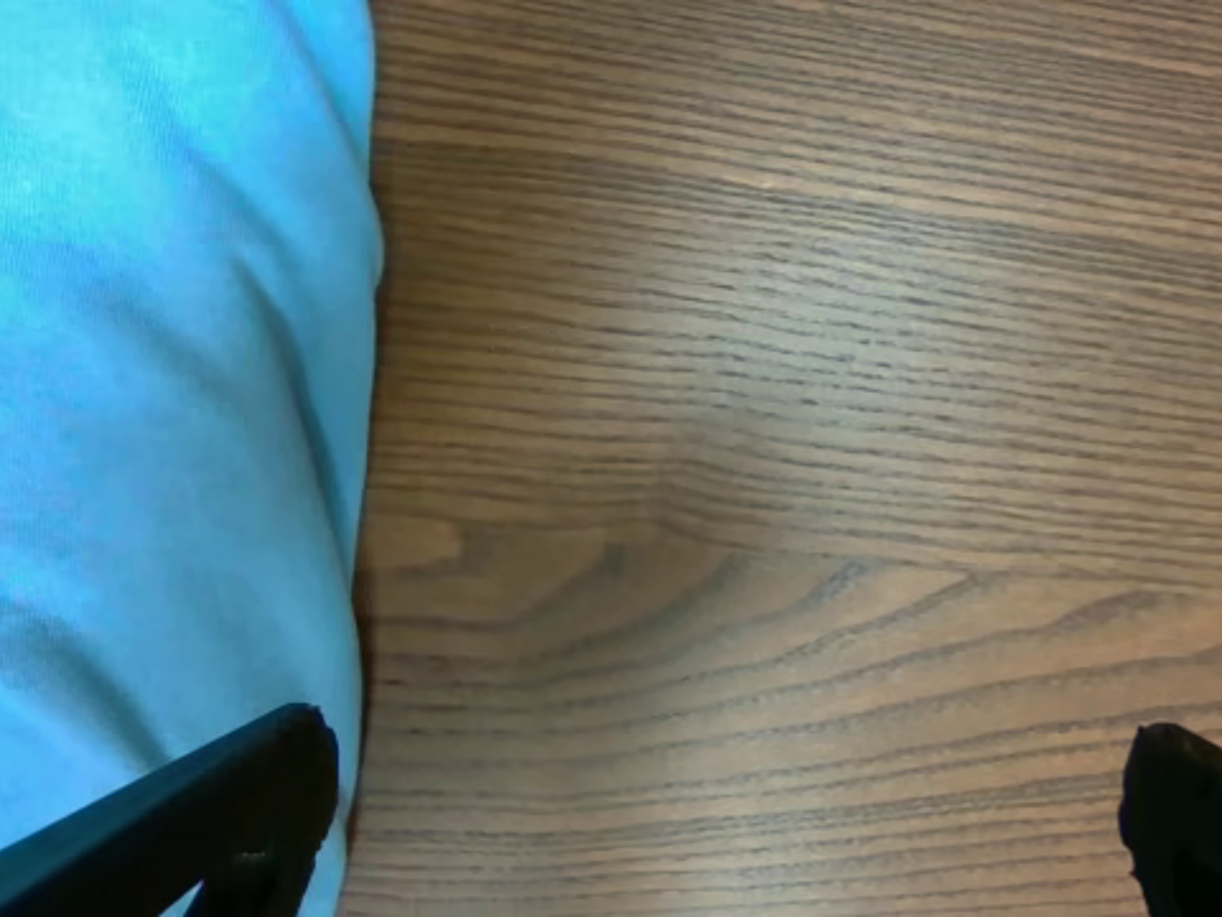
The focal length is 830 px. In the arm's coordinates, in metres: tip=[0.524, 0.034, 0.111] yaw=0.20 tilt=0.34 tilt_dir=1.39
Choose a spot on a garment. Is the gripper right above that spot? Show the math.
Garment: at (154, 243)
Going straight down, the gripper lands at: (672, 531)
Offset right in the picture ≈ -0.109 m
Offset up in the picture ≈ 0.067 m
Picture right, in the arm's axes = (cos(yaw), sin(yaw)) = (cos(0.20), sin(0.20)) = (0.980, 0.199)
Picture up, in the arm's axes = (-sin(yaw), cos(yaw)) = (-0.199, 0.980)
Move = offset right × picture right + offset up × picture up = -0.109 × (0.980, 0.199) + 0.067 × (-0.199, 0.980) = (-0.120, 0.044) m
Goal = tip + move = (0.524, 0.034) + (-0.120, 0.044) = (0.404, 0.078) m
Distance to move = √((-0.120)² + 0.044²) = 0.128 m
Lined up (within 0.02 m)? 0.128 ≥ 0.02, so no
